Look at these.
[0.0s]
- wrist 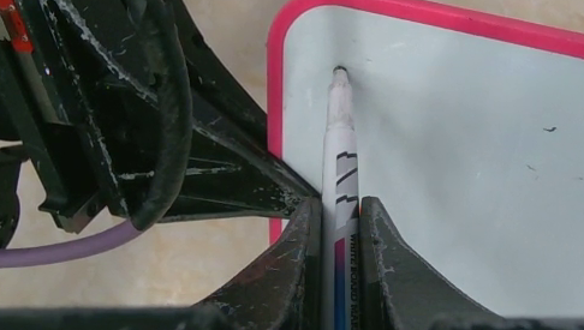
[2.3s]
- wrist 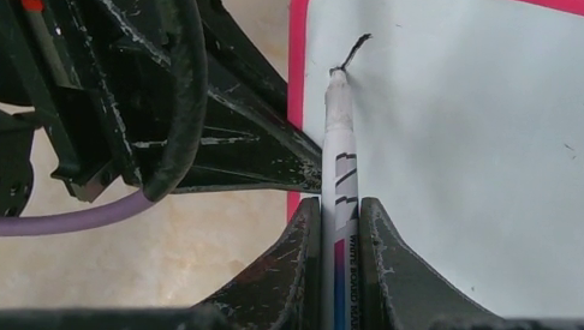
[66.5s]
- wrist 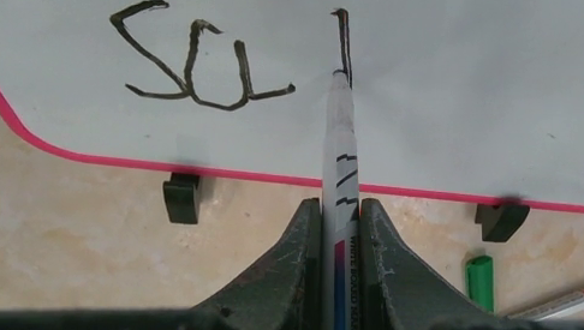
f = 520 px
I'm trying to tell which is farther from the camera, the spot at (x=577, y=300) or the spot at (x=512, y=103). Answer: spot at (x=577, y=300)
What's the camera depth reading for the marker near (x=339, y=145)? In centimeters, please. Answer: 15
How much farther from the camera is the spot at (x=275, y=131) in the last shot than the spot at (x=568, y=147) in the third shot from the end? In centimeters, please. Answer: 5
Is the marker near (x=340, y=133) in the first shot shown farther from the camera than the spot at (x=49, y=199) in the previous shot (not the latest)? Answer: Nope
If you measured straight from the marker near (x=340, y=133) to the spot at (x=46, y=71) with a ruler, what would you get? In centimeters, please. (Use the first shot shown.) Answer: 10
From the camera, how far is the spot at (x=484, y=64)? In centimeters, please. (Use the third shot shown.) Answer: 16
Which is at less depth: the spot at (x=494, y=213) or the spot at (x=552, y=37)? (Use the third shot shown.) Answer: spot at (x=552, y=37)
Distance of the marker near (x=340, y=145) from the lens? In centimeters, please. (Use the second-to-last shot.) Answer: 15
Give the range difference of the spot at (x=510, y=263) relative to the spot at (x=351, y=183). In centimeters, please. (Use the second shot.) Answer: 6
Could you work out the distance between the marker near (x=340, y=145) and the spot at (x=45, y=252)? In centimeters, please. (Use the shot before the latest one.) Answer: 35
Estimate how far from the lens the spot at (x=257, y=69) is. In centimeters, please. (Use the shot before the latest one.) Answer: 20
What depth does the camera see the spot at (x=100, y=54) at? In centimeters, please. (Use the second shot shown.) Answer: 18
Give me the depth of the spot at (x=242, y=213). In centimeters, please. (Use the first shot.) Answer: 22
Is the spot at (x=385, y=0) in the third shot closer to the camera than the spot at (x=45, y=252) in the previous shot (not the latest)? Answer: Yep
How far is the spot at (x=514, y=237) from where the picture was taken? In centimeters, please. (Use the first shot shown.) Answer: 19
